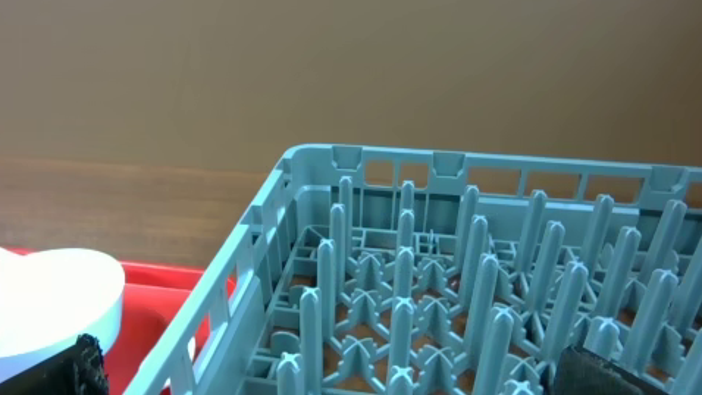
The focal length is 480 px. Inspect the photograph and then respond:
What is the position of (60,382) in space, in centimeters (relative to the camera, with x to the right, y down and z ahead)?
(-4.9, 3.1, 7.8)

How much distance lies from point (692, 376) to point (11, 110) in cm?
80.0

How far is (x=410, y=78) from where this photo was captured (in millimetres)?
569

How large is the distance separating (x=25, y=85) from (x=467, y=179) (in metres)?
0.596

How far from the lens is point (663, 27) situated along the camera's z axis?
517mm

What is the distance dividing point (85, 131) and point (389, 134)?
423 millimetres

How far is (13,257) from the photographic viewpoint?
0.382 meters

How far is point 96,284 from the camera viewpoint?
1.179ft

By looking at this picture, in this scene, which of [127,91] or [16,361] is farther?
[127,91]

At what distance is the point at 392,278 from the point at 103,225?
0.321 metres

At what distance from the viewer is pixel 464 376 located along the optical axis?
0.324 meters

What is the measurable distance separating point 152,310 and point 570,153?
0.498 m

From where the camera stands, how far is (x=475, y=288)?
1.096 feet

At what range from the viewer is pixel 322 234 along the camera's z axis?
45.5cm

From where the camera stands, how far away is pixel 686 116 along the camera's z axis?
555mm

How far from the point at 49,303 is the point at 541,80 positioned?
1.776 ft

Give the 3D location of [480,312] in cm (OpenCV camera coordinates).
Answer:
(8.8, 7.8, 32.8)

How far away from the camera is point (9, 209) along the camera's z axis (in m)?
0.533

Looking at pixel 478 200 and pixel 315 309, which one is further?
pixel 478 200

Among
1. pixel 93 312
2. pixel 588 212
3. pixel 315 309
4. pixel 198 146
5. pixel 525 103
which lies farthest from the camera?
pixel 198 146

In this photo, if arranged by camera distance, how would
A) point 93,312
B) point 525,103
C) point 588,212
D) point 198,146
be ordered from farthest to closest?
point 198,146, point 525,103, point 588,212, point 93,312

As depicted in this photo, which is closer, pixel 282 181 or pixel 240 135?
pixel 282 181

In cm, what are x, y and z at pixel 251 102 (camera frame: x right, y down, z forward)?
(-12.7, -12.2, 60.2)
